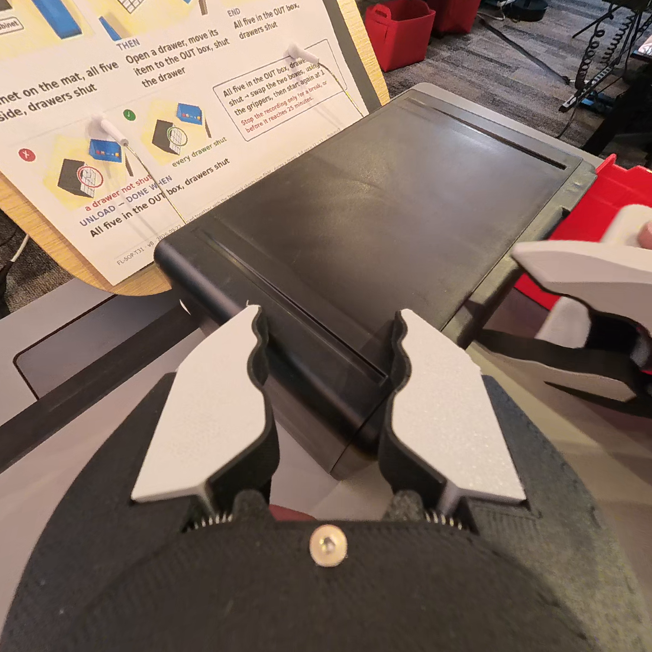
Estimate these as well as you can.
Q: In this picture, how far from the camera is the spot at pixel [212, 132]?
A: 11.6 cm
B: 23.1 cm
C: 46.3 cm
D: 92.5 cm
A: B
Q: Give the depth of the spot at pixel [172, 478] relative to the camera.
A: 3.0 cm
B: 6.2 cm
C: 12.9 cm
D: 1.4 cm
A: B
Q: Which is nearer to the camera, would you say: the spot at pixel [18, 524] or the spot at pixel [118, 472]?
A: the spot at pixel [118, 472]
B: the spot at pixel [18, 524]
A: A
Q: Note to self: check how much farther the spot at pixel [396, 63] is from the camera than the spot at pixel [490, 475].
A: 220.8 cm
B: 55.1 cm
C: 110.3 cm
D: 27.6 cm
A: A
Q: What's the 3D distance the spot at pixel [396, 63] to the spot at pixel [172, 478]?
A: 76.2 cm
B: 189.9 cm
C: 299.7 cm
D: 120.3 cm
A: C
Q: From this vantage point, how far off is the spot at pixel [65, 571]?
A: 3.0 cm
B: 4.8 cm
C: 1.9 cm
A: B
